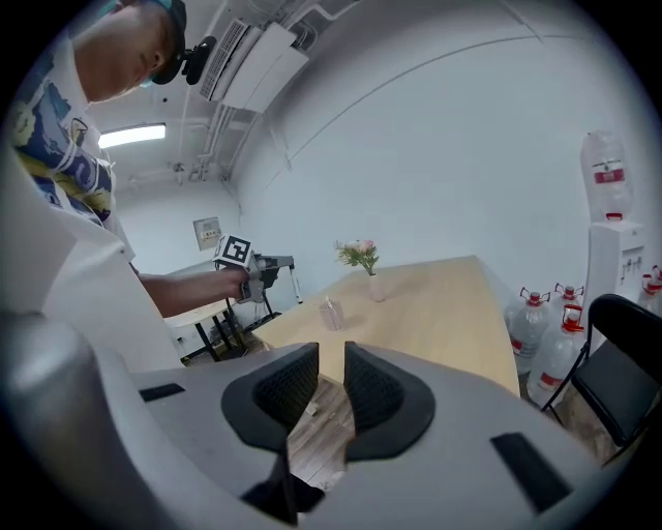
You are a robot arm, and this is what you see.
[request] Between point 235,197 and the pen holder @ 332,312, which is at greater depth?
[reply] Point 235,197.
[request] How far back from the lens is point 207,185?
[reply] 2.375 m.
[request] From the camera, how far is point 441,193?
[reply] 0.823 m.
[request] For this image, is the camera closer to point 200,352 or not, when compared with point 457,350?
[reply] No.
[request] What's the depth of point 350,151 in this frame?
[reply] 1.116 m.
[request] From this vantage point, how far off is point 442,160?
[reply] 0.750 m.
